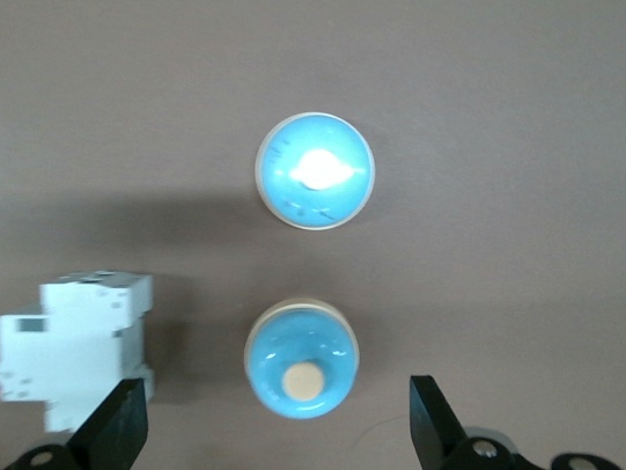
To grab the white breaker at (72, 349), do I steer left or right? left
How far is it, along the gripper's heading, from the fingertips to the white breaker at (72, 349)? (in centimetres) 6.4
